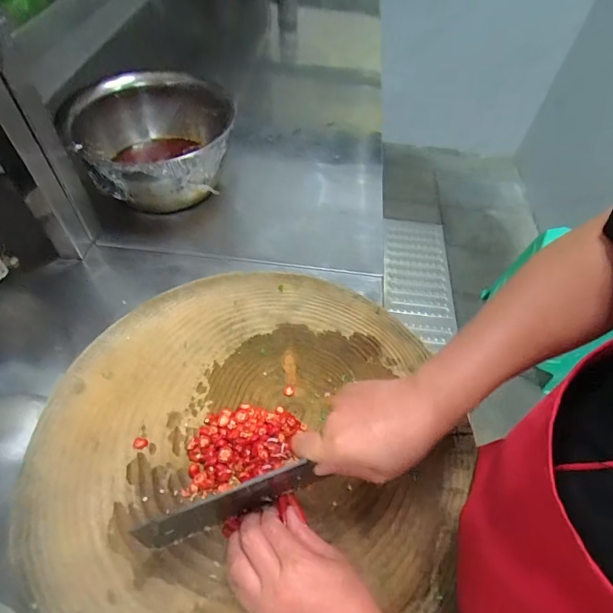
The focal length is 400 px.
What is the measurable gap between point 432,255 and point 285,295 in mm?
1450

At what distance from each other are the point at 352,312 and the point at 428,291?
1265 millimetres

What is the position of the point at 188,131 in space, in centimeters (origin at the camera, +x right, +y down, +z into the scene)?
(-24.9, -37.0, 84.3)

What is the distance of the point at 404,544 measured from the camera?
1.242 feet

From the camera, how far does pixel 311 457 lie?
328 millimetres

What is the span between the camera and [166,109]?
0.805 metres

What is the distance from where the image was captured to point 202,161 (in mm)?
664

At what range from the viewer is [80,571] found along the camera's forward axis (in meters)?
0.347

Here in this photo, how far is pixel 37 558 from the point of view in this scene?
349 millimetres

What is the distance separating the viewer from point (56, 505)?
1.231 ft

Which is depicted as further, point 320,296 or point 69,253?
point 69,253

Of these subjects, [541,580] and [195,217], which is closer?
[541,580]

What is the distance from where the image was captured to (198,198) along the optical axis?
74.6cm

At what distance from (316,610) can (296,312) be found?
1.042 ft

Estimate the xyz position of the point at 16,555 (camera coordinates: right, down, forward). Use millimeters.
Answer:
(-253, 217, 347)

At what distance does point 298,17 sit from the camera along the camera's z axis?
2.333 meters

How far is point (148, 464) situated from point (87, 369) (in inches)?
5.39

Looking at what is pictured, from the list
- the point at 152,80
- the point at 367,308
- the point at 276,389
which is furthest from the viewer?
the point at 152,80

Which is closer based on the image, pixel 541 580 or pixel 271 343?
pixel 541 580

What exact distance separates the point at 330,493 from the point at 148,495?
0.179 m

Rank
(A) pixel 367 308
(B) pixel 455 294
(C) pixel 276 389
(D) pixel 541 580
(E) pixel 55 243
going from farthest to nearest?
(B) pixel 455 294
(E) pixel 55 243
(A) pixel 367 308
(C) pixel 276 389
(D) pixel 541 580

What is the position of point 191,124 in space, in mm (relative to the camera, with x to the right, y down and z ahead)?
(-241, -380, 832)

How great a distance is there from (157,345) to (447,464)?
14.12 inches
